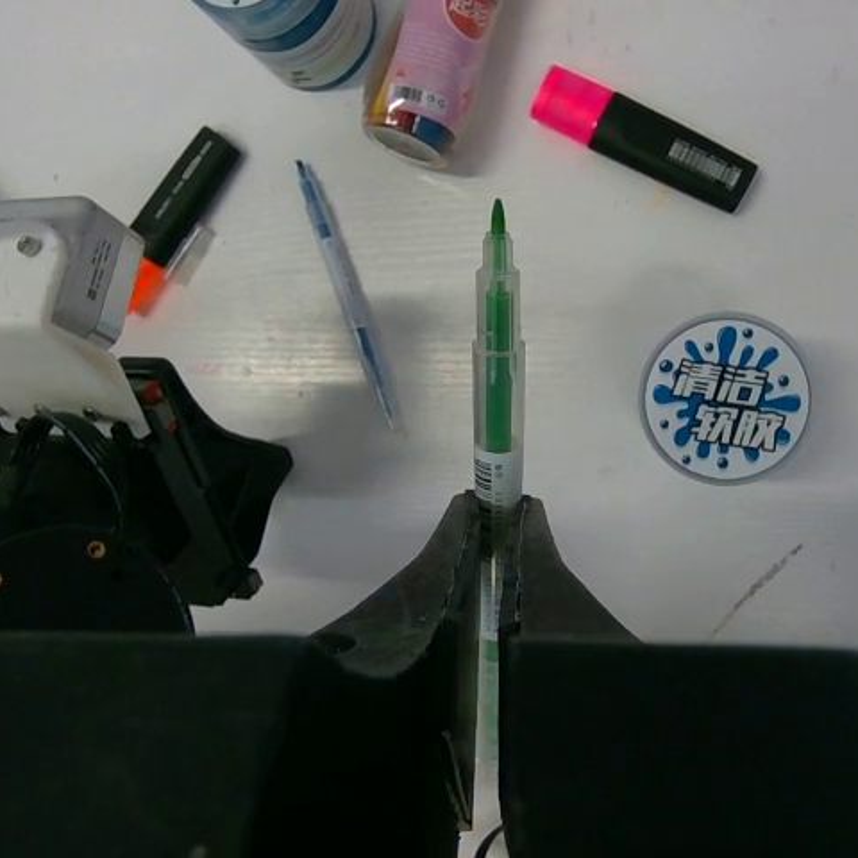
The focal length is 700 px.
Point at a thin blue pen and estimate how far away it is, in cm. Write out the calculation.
Pixel: (349, 295)
Edge pixels: (302, 161), (398, 425)
Apparent span = sqrt((398 - 302)**2 + (425 - 161)**2) = 281 px
True span ~ 14.1 cm
Depth = focal length * true span / apparent span = 700 * 14.1 / 281 = 35.1 cm
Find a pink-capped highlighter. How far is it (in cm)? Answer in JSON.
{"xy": [647, 143], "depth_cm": 31.0}
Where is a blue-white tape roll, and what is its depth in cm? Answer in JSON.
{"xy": [308, 40], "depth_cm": 31.0}
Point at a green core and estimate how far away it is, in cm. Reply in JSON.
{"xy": [497, 342], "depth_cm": 12.9}
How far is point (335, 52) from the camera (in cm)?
32.7
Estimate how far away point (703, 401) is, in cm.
25.6
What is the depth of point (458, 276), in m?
0.342
